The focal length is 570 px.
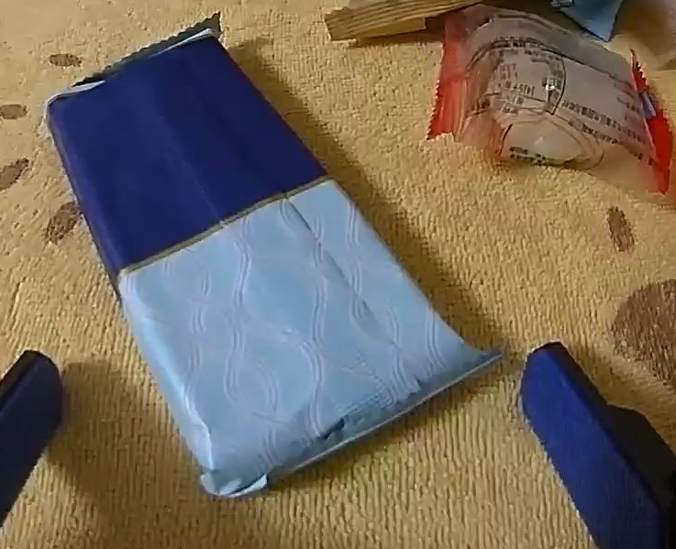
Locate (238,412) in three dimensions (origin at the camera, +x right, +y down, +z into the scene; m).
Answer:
(-0.018, 0.025, 0.099)

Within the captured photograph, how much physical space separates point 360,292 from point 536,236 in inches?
2.16

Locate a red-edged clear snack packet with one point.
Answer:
(554, 101)

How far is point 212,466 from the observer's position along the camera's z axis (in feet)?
0.316

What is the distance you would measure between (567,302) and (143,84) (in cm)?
12.2

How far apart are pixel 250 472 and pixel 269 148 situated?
0.238ft

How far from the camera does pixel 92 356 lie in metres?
0.117

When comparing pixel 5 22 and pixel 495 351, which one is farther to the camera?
pixel 5 22

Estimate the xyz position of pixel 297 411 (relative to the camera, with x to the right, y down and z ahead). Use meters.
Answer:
(-0.007, 0.025, 0.100)

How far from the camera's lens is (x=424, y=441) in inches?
4.43

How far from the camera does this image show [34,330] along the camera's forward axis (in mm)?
119

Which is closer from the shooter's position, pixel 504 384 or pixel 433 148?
pixel 504 384

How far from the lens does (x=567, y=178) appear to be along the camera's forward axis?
148mm

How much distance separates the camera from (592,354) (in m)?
0.123

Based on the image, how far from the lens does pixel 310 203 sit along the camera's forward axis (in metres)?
0.121

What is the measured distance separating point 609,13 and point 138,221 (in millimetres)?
177

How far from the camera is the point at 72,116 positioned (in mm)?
131

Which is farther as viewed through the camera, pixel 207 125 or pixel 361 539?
pixel 207 125
